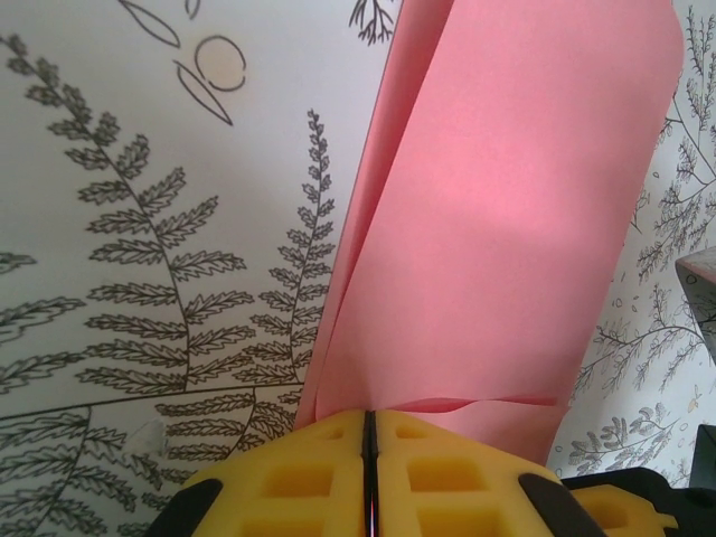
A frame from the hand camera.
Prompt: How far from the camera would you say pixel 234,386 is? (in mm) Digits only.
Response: 75

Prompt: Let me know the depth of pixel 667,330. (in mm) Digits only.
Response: 186

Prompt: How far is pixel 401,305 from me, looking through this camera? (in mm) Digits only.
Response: 91

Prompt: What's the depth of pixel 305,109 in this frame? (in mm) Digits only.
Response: 71

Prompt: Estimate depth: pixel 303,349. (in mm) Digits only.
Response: 82

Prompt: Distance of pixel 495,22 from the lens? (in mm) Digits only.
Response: 86

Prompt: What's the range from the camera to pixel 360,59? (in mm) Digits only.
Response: 74

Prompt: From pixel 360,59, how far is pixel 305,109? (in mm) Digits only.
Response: 14

